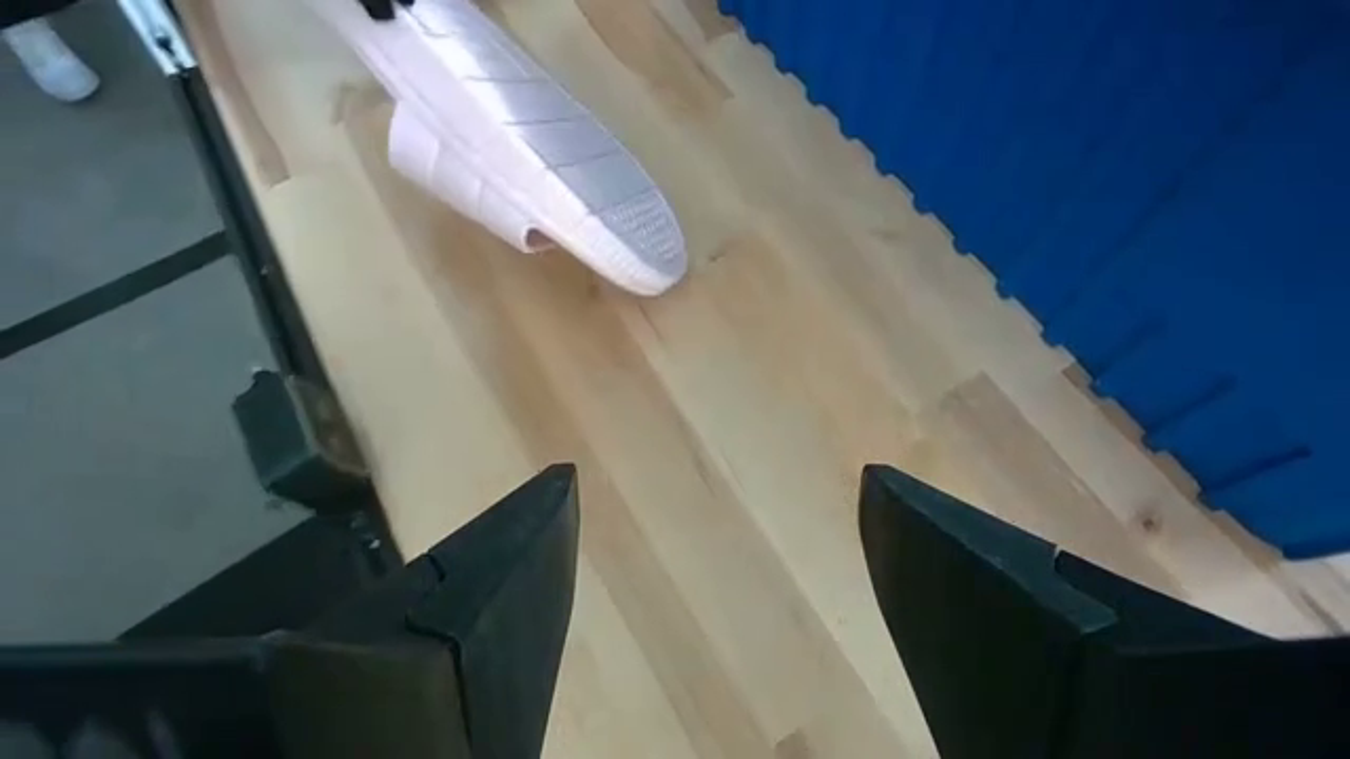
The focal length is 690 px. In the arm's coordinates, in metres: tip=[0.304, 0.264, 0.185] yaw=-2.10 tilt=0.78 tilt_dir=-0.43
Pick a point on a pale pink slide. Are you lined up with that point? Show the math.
Pale pink slide: pixel (498, 144)
Where the gripper would land if lowered vertically: (740, 612)
Offset right in the picture ≈ -0.090 m
Offset up in the picture ≈ 0.168 m
Picture right, in the arm's axes = (cos(yaw), sin(yaw)) = (cos(-2.10), sin(-2.10)) = (-0.505, -0.863)
Picture up, in the arm's axes = (-sin(yaw), cos(yaw)) = (0.863, -0.505)
Move = offset right × picture right + offset up × picture up = -0.090 × (-0.505, -0.863) + 0.168 × (0.863, -0.505) = (0.190, -0.007) m
New position = tip + move = (0.304, 0.264) + (0.190, -0.007) = (0.494, 0.257) m
Distance to move = √(0.190² + (-0.007)²) = 0.190 m
Lined up (within 0.02 m)? 0.190 ≥ 0.02, so no
